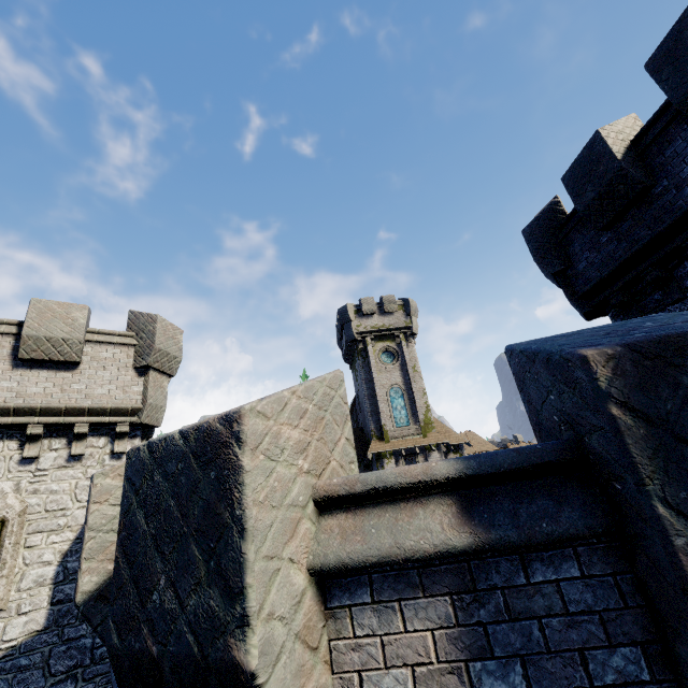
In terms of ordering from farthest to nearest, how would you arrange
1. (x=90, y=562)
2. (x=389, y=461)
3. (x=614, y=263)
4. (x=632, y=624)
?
(x=389, y=461) → (x=614, y=263) → (x=90, y=562) → (x=632, y=624)

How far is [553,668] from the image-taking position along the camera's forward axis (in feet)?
5.82

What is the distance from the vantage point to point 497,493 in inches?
83.7

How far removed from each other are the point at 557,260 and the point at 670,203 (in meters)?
2.95

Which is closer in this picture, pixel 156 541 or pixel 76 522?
pixel 156 541

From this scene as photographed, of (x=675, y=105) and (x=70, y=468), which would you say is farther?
(x=70, y=468)

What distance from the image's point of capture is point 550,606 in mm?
1864

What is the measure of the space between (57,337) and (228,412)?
10.7 meters

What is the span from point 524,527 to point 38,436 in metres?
12.0

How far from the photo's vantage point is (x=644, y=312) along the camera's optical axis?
26.7 feet

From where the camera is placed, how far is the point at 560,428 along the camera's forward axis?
235cm

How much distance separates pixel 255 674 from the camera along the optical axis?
5.24 feet

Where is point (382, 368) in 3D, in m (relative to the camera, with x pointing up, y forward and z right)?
(-2.29, 32.62, 3.62)

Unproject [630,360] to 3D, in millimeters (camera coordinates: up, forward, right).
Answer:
(-89, 1843, 1535)

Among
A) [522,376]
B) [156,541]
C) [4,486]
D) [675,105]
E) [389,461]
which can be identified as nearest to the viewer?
[156,541]

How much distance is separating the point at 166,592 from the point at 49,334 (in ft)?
35.4

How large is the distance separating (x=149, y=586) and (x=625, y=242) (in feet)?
33.9

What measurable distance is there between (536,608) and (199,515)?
1958 millimetres

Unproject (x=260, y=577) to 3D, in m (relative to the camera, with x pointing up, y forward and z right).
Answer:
(-1.20, 1.77, -0.43)

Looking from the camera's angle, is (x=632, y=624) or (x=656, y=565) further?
(x=632, y=624)

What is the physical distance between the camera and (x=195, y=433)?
2260mm

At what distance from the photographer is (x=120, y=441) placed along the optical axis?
10.4 meters

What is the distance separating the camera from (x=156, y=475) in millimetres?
2377
